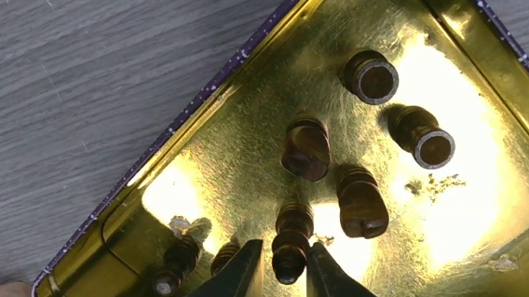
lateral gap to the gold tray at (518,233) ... 0.102 metres right
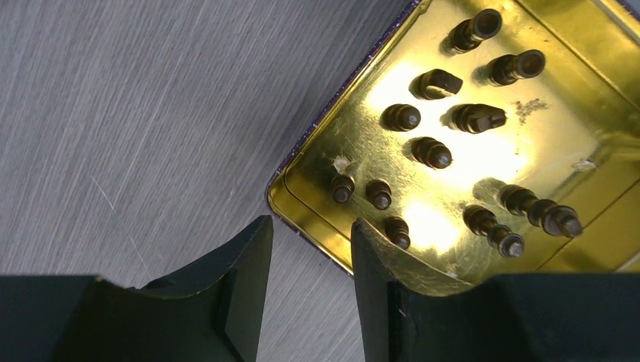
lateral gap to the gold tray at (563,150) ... 0.150 metres right
